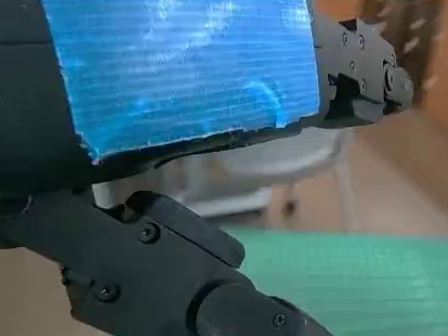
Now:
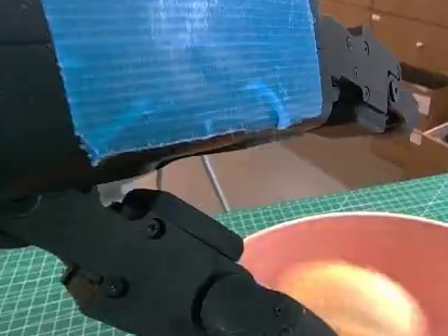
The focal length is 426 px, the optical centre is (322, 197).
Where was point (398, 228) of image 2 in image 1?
out of view
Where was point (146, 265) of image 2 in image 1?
on the gripper
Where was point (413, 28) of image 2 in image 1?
out of view
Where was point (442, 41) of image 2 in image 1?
out of view
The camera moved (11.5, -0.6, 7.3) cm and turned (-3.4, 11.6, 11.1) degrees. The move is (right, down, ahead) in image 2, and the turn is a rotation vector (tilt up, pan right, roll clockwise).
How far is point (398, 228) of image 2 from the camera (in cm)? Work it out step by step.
Same point in image 1: out of view, so can't triangulate
Depth by eye ≈ 25.3 cm
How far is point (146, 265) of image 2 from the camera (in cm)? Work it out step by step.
Same point in image 1: it moves with the camera, so can't triangulate
Depth by eye ≈ 8.8 cm
